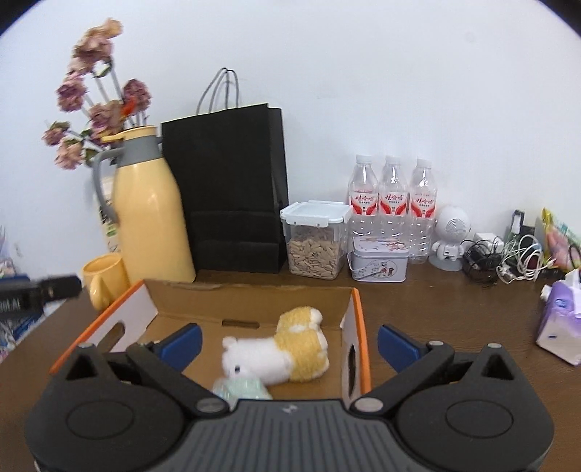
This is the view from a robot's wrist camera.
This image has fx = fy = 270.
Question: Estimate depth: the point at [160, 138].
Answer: It's about 48.2 cm away.

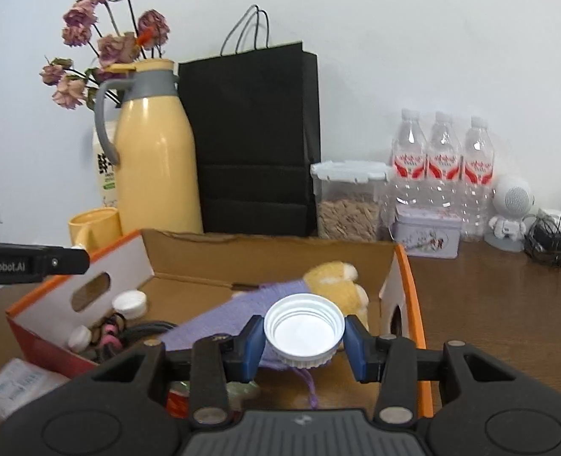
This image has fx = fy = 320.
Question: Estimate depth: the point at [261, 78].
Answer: It's about 47.2 cm away.

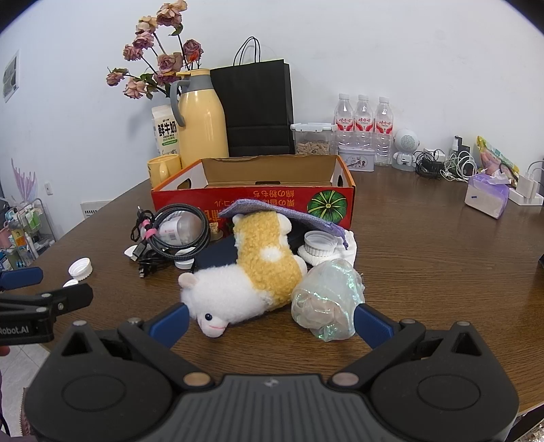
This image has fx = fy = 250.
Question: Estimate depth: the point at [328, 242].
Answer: It's about 30.1 cm away.

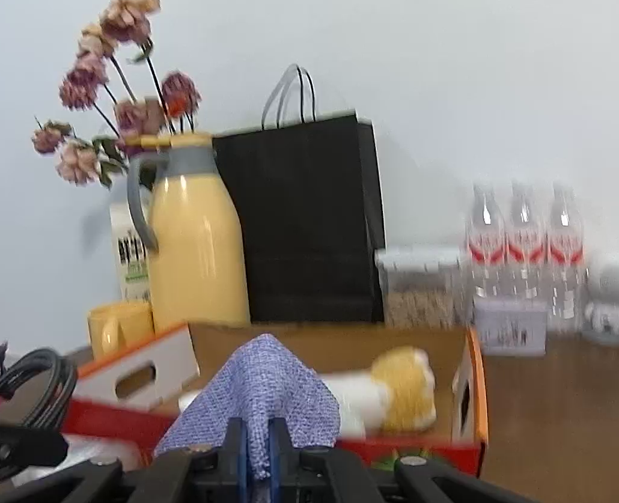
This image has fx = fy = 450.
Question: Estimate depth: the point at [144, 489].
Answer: It's about 6.9 cm away.

